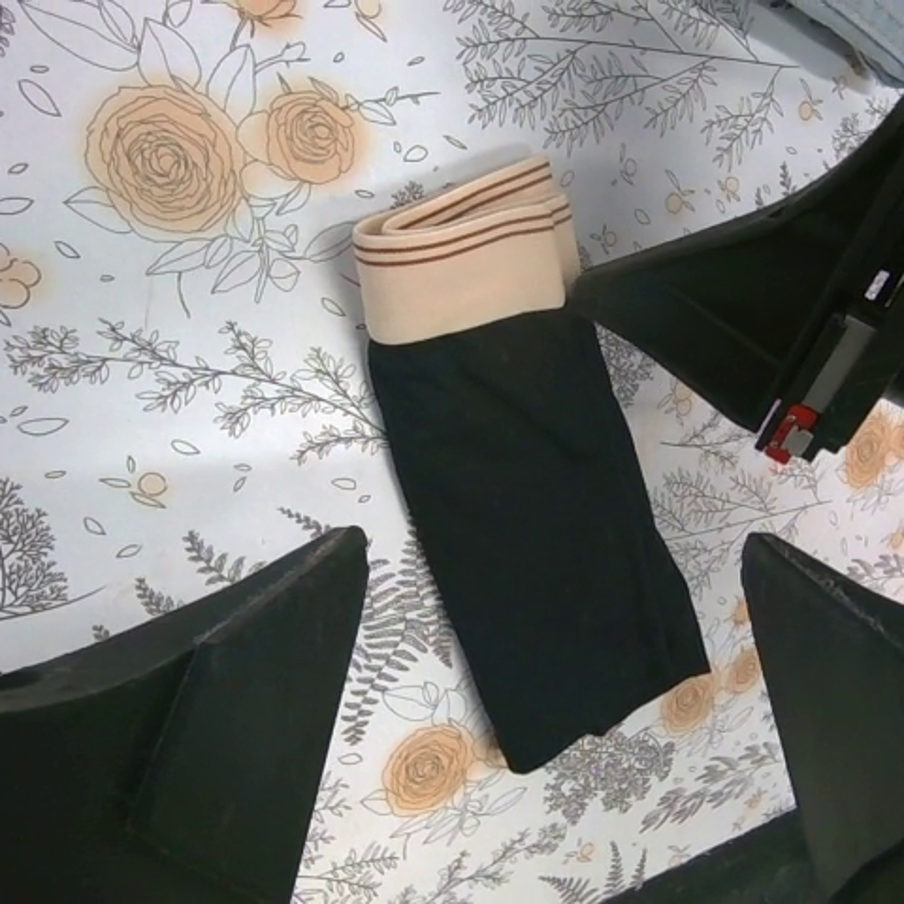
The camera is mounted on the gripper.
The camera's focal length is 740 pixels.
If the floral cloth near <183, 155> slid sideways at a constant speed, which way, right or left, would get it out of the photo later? Right
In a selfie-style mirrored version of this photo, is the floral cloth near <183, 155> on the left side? No
